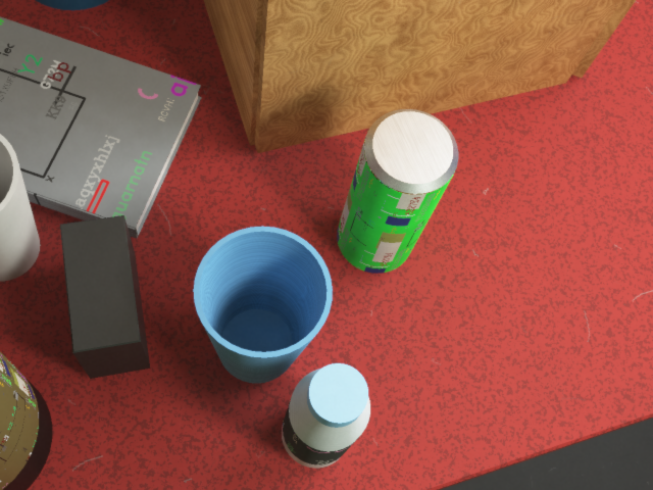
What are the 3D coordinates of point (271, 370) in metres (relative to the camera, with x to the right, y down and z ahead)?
(-0.031, 0.072, 0.480)

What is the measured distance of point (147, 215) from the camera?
568mm

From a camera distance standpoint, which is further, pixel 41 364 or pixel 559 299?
pixel 559 299

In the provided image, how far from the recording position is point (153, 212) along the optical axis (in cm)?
57.0

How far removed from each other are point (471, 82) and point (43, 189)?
12.05 inches

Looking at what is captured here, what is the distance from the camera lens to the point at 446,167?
0.454 meters

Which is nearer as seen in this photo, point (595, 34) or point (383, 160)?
point (383, 160)

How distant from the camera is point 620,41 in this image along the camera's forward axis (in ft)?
2.196

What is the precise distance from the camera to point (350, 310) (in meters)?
0.559

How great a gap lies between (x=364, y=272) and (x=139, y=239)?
154 millimetres

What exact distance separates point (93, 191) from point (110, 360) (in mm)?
123

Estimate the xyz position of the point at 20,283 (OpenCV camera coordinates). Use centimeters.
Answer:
(-19.9, 2.5, 54.1)

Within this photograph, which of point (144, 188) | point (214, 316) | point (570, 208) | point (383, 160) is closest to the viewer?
point (383, 160)

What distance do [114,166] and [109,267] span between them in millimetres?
103

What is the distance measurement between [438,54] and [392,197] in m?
0.137

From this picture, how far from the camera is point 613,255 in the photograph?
0.596 meters

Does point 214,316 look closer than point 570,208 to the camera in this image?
Yes

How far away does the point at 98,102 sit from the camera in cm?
57.8

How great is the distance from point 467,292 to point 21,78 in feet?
1.126

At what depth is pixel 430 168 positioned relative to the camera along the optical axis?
453mm

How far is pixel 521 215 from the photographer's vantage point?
60.0 centimetres

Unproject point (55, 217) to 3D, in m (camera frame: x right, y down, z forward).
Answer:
(-0.183, -0.018, 0.561)

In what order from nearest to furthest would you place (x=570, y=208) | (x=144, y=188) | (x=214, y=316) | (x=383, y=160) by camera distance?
(x=383, y=160) → (x=214, y=316) → (x=144, y=188) → (x=570, y=208)
